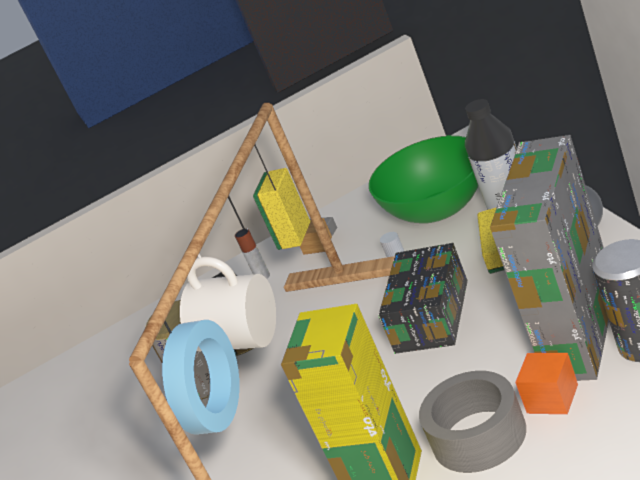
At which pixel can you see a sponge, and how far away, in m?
(281,209), 1.514 m

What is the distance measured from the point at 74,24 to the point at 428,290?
3255 millimetres

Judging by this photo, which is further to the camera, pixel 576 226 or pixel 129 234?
pixel 129 234

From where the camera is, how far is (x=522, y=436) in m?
1.273

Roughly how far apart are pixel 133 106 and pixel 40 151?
384 millimetres

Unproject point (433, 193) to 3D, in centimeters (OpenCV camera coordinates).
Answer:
(16.1, -6.6, 173.9)

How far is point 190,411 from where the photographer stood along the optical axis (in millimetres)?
1190

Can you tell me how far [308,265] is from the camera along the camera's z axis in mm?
1711

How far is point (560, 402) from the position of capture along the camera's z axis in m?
1.277

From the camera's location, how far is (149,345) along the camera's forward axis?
1.167 m

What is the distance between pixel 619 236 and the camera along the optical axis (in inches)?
59.23

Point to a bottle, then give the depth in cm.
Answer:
[488,150], 156.2 cm

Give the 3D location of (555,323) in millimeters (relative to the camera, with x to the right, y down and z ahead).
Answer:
(245, 87, 1280)

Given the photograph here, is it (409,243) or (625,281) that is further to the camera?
(409,243)

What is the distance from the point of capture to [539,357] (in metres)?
1.303

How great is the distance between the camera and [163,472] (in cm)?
145.0

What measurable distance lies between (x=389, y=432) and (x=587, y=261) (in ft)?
0.956

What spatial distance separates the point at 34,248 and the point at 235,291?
64.3 centimetres
